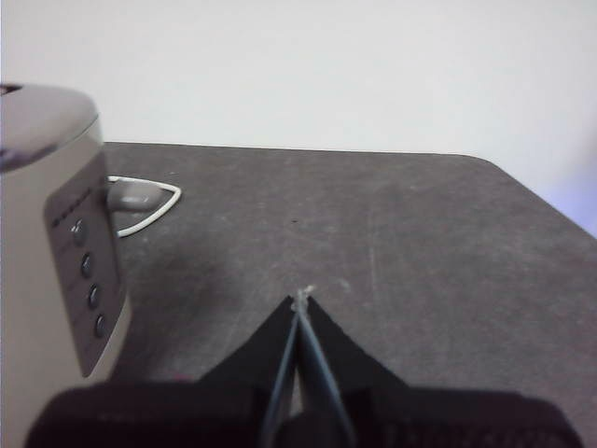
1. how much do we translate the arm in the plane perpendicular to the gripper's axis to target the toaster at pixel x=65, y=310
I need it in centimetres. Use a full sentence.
Move the gripper 11.7 cm to the left and 4.2 cm down.
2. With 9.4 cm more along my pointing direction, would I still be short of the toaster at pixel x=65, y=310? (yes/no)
no
